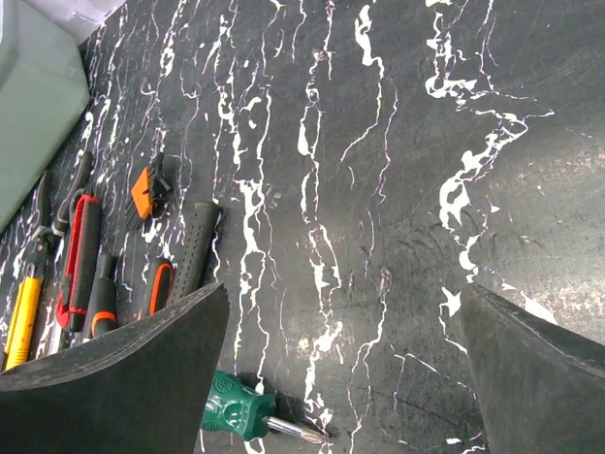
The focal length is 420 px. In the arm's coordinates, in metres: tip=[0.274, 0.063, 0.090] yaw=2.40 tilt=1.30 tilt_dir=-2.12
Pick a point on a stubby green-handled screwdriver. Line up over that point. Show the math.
Stubby green-handled screwdriver: pixel (239, 409)
Where the gripper would land: (423, 318)
Offset right in the image ≈ -0.101 m
Offset up in the image ≈ -0.042 m
Image right, in the arm's axes = (cos(yaw), sin(yaw)) = (cos(2.40), sin(2.40)) = (-0.737, 0.675)
Image up, in the arm's axes = (-sin(yaw), cos(yaw)) = (-0.675, -0.737)
Move = offset right · image right + offset up · image up = -0.101 · (-0.737, 0.675) + (-0.042) · (-0.675, -0.737) = (0.103, -0.037) m
Goal = tip + move = (0.274, 0.063) + (0.103, -0.037) = (0.377, 0.026) m
Length of the move = √(0.103² + (-0.037)²) = 0.109 m
Lined up to begin with (within 0.02 m)? 0.109 ≥ 0.02, so no
